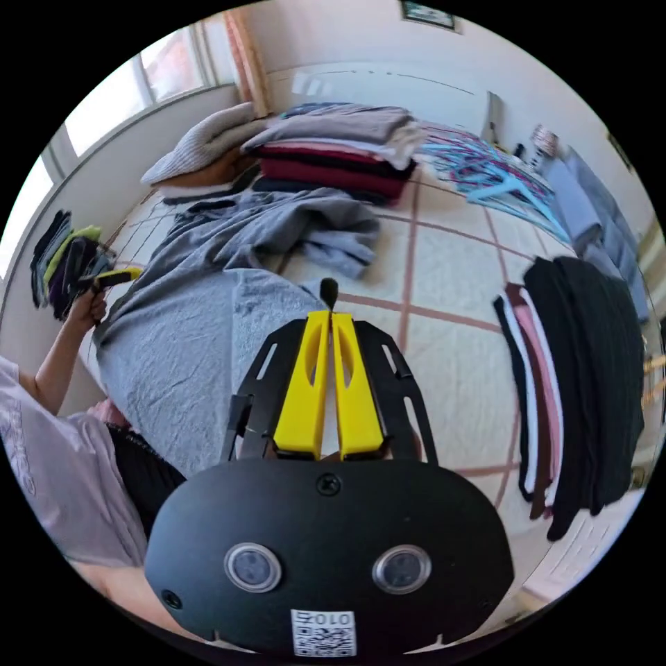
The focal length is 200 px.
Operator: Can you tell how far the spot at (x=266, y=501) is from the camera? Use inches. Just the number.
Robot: 1.6
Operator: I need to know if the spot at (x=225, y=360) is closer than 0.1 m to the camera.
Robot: no
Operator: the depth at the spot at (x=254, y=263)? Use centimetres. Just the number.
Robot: 23.2
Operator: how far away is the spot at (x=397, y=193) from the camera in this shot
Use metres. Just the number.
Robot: 0.253
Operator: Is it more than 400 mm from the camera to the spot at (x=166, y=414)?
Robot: no
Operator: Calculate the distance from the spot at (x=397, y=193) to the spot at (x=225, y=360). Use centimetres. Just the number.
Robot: 34.7
